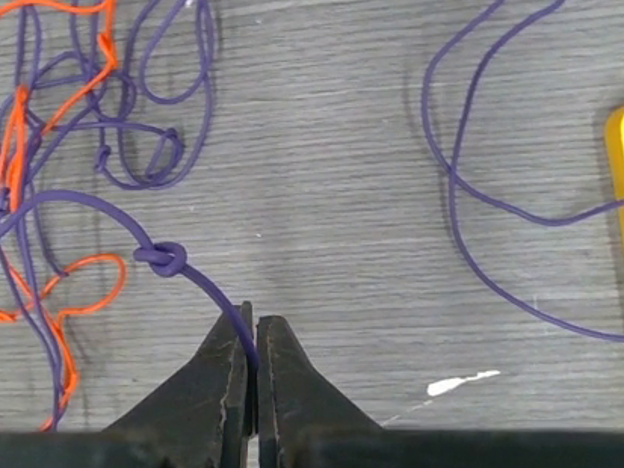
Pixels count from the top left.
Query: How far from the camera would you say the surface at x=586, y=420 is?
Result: approximately 23.0 cm
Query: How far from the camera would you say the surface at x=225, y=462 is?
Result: approximately 6.9 cm
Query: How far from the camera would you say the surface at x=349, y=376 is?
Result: approximately 23.5 cm
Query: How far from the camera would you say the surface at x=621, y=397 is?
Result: approximately 22.9 cm
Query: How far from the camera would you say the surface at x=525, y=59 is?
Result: approximately 22.5 cm
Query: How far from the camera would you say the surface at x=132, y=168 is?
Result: approximately 23.7 cm
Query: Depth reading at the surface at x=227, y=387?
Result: approximately 9.7 cm
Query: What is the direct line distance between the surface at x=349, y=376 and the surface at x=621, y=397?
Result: approximately 9.3 cm
